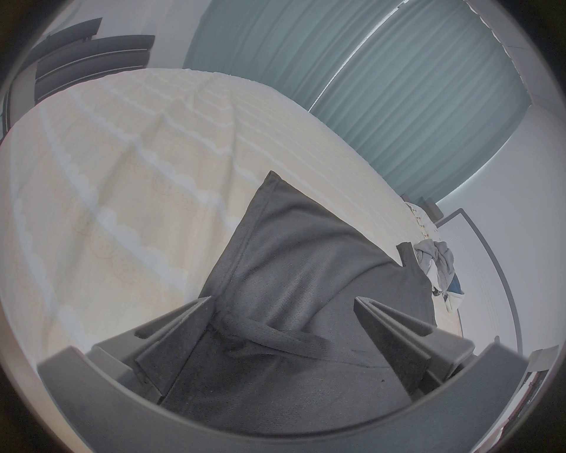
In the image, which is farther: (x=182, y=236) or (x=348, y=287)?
(x=348, y=287)

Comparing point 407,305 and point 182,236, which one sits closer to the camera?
point 182,236

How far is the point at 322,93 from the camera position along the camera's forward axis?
1055 millimetres

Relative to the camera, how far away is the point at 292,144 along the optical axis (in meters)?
0.335

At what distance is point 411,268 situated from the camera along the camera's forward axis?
1.083ft

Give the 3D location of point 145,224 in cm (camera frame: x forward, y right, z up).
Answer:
(9.7, -11.0, 0.2)

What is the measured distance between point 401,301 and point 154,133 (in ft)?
1.543

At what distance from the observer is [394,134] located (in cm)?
108.6

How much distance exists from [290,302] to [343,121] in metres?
1.566

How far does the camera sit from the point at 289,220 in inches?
7.03

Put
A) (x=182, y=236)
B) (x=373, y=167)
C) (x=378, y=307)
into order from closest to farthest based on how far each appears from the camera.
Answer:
(x=378, y=307) < (x=182, y=236) < (x=373, y=167)

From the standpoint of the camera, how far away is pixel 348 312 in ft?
0.479

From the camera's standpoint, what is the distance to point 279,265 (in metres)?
0.138

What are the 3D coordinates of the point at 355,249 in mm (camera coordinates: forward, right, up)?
(217, 111, -34)

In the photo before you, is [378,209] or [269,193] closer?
[269,193]

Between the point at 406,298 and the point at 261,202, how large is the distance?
0.341 metres

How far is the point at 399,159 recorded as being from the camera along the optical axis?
1.217 metres

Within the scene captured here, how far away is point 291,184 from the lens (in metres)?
0.236

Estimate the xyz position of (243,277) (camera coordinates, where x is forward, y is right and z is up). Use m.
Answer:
(0.118, -0.031, -0.041)

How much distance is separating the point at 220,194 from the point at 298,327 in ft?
0.475

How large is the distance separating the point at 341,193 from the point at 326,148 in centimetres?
26.0

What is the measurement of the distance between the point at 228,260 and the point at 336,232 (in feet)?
0.509

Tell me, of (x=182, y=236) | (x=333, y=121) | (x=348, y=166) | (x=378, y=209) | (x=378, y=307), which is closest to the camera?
(x=378, y=307)
